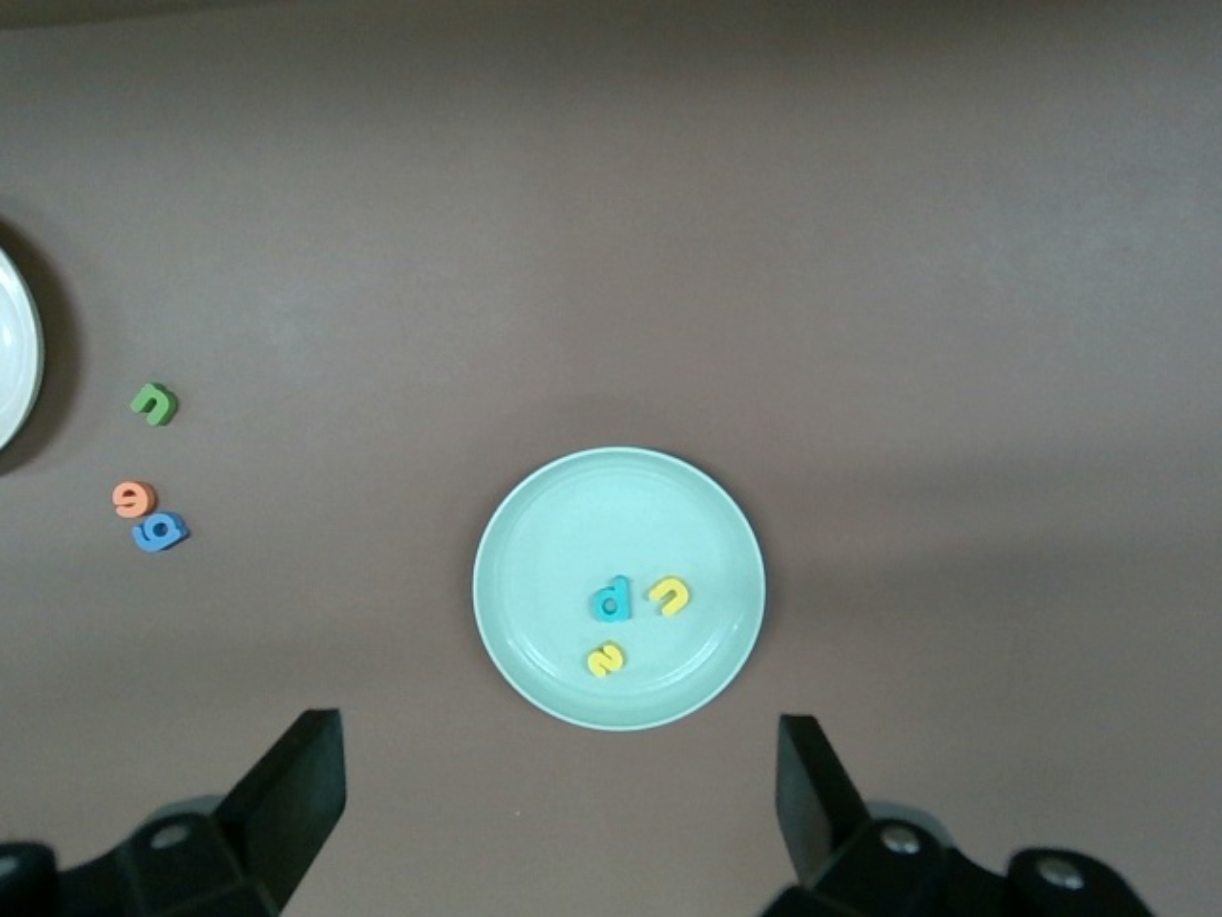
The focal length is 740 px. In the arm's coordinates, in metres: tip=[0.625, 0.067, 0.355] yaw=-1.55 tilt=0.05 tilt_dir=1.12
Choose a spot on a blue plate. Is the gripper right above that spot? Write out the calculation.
Blue plate: at (604, 524)
Going straight down, the gripper lands at: (617, 500)
Offset right in the picture ≈ -0.009 m
Offset up in the picture ≈ -0.017 m
Picture right, in the arm's axes = (cos(yaw), sin(yaw)) = (cos(-1.55), sin(-1.55)) = (0.021, -1.000)
Picture up, in the arm's axes = (-sin(yaw), cos(yaw)) = (1.000, 0.021)
Move = offset right · picture right + offset up · picture up = -0.009 · (0.021, -1.000) + (-0.017) · (1.000, 0.021) = (-0.017, 0.009) m
Goal = tip + move = (0.625, 0.067) + (-0.017, 0.009) = (0.608, 0.076) m
Length of the move = √((-0.017)² + 0.009²) = 0.019 m
Lined up (within 0.02 m)? 0.019 < 0.02, so yes
